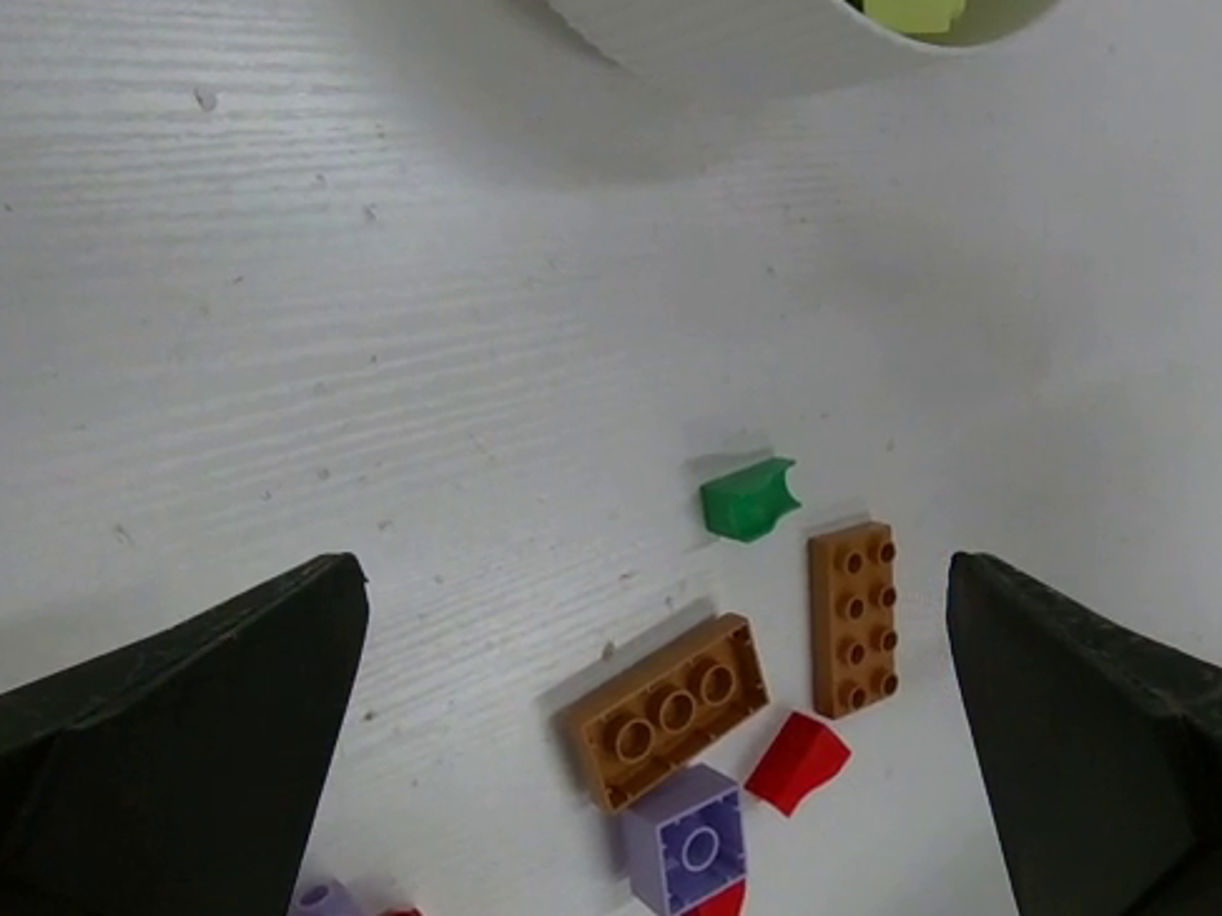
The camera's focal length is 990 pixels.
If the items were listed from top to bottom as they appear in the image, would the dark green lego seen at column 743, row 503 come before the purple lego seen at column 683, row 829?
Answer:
yes
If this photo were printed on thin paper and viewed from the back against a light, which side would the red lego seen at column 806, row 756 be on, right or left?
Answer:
left
